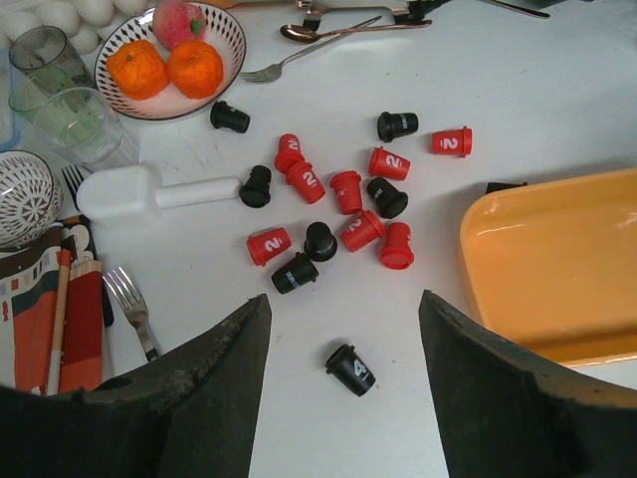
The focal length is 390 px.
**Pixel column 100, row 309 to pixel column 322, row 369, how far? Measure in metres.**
0.24 metres.

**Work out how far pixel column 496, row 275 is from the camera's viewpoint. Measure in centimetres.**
41 centimetres.

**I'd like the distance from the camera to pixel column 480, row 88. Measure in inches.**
20 inches.

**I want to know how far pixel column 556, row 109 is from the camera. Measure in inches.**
19 inches.

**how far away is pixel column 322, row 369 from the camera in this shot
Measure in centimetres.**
39 centimetres.

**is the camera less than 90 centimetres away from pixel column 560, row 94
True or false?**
True.

